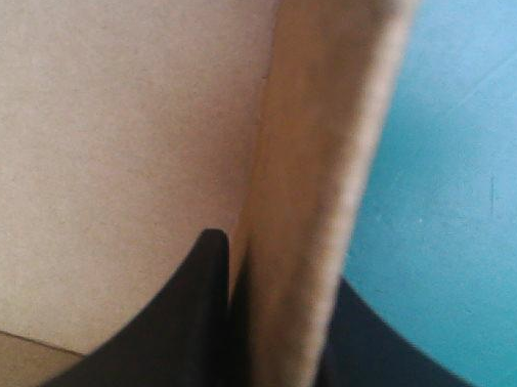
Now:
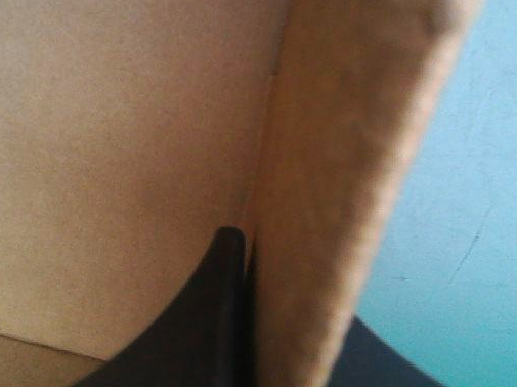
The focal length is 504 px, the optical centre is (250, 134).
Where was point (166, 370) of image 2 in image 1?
on the gripper
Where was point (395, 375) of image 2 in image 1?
on the gripper
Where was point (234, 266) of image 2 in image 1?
on the gripper
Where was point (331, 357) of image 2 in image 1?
on the gripper
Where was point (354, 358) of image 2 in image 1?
on the gripper
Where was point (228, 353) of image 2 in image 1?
on the gripper
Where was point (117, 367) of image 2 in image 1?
on the gripper
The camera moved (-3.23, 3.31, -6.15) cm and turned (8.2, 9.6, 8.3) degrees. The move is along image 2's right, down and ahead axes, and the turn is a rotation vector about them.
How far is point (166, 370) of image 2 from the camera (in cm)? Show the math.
In image 1: it moves with the camera, so can't triangulate
Estimated depth ≈ 6.6 cm
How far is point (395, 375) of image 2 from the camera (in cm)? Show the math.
In image 1: it moves with the camera, so can't triangulate
Estimated depth ≈ 6.6 cm
